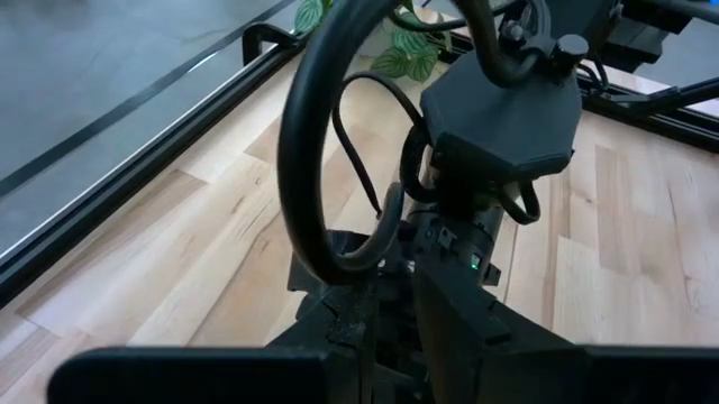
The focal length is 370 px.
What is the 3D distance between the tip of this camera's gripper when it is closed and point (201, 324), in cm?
22.7

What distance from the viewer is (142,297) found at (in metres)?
0.284

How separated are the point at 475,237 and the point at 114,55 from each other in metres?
2.289

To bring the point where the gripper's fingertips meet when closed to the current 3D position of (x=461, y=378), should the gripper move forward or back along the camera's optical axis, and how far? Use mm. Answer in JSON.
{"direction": "back", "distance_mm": 40}

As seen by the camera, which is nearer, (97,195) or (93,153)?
(97,195)

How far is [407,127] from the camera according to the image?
1.539 ft

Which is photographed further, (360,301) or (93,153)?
(93,153)

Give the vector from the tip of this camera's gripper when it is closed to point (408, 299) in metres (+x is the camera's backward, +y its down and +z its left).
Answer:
(-0.067, 0.026, -0.012)

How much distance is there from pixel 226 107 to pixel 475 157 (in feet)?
1.192

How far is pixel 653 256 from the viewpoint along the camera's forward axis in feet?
1.273

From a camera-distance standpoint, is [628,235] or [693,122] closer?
[628,235]

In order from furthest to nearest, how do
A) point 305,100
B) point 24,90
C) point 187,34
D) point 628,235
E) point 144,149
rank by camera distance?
point 187,34 → point 24,90 → point 628,235 → point 144,149 → point 305,100

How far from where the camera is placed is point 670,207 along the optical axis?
1.455ft

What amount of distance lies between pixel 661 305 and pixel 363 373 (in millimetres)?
411

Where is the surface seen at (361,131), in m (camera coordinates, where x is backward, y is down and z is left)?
(-0.450, -0.091, 0.002)

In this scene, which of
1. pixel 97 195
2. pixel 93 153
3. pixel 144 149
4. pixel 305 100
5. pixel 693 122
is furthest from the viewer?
pixel 93 153

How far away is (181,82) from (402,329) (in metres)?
1.986

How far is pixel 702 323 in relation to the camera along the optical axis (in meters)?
0.343

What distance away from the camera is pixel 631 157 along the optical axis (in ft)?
1.629

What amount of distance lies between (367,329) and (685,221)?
526 mm

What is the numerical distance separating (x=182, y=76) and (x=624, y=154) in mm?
1932

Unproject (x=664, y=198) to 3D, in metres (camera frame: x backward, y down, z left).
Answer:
(-0.453, -0.010, -0.380)

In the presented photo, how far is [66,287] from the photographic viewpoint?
28.1 cm

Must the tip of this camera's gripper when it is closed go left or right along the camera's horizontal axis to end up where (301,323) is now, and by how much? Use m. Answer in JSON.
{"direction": "left", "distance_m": 0.021}

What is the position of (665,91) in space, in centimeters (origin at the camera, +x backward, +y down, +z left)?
(-51.4, -16.4, -43.3)

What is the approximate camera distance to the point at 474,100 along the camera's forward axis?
0.156 meters

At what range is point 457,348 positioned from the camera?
7.0 centimetres
